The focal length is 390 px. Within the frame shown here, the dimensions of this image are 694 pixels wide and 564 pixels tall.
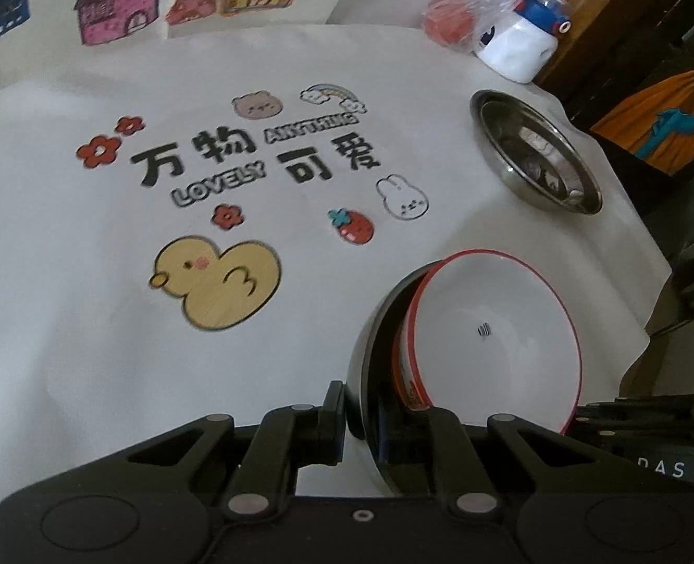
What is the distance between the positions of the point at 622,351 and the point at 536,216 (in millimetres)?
155

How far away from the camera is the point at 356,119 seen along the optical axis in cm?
31.1

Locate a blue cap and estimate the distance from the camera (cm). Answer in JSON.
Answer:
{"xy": [543, 13], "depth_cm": 38.5}

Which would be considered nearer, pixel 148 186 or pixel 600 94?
pixel 148 186

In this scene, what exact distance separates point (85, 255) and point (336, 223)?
15.6 cm

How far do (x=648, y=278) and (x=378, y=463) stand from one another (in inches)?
18.09

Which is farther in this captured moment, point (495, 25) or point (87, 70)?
point (495, 25)

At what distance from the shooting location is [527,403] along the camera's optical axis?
6.20 inches

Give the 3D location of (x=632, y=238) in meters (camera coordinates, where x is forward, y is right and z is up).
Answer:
(0.409, 0.372, 0.061)

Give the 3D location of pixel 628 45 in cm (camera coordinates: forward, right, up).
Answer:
(52.1, 55.8, 48.8)

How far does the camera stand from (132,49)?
10.48 inches

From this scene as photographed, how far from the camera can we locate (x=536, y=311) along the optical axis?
16.7cm

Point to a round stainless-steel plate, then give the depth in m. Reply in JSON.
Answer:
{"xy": [361, 356], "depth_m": 0.138}

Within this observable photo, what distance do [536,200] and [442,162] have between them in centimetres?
9.5

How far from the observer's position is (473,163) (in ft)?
1.118

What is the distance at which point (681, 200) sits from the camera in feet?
4.001

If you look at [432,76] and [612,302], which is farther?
[432,76]

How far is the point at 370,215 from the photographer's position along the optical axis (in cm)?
26.5

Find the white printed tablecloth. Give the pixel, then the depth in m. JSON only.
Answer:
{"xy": [72, 356], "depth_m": 0.156}

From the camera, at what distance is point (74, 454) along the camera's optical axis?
13.6 cm
